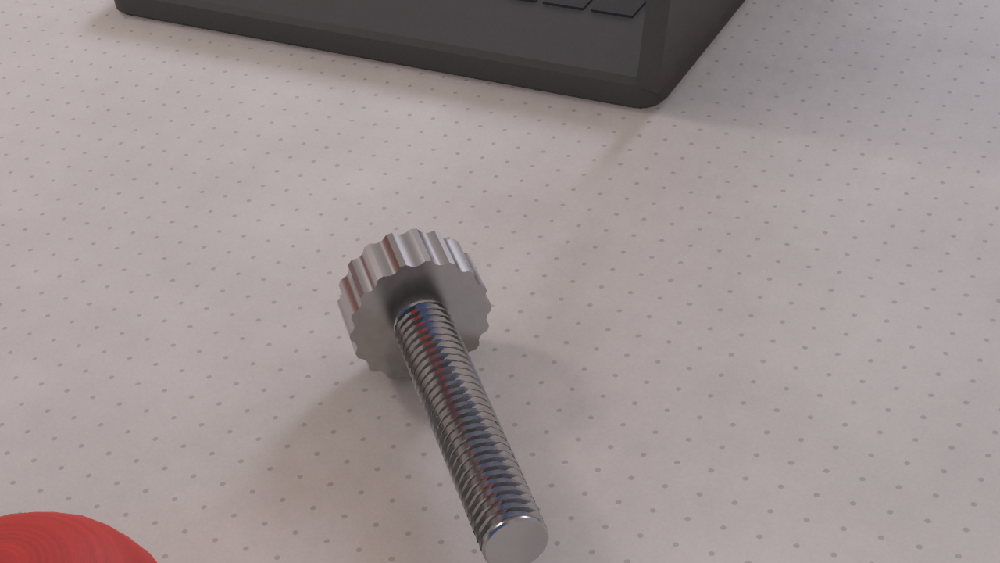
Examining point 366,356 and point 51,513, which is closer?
point 51,513

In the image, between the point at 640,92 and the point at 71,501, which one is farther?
the point at 640,92

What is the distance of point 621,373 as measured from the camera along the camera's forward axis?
0.434 metres

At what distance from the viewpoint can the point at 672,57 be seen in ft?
1.747

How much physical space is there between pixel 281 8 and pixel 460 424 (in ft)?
0.862

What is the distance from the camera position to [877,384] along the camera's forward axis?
422 millimetres

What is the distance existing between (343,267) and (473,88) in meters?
0.107

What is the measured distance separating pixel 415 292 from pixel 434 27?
17.9cm

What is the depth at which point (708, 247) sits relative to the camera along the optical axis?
476mm

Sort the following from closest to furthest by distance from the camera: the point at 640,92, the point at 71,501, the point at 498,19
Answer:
the point at 71,501
the point at 640,92
the point at 498,19

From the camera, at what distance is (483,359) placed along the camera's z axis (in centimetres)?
44.4

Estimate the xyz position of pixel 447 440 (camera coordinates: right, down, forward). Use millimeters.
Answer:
(-12, 37, 384)

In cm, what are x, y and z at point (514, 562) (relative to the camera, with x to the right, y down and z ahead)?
(0.3, 6.3, 36.3)

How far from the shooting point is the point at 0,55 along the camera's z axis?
2.014ft

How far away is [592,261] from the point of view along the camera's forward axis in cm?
47.6

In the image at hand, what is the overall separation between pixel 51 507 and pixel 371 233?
134mm

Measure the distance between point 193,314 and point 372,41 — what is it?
14.8 centimetres

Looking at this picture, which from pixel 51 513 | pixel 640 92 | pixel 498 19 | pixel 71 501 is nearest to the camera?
pixel 51 513

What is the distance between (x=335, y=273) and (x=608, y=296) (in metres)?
0.082

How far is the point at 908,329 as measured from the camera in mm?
438

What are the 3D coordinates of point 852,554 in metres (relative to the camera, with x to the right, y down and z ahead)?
(0.081, 0.063, 0.375)

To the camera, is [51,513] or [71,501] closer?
[51,513]

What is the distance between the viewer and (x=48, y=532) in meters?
0.321
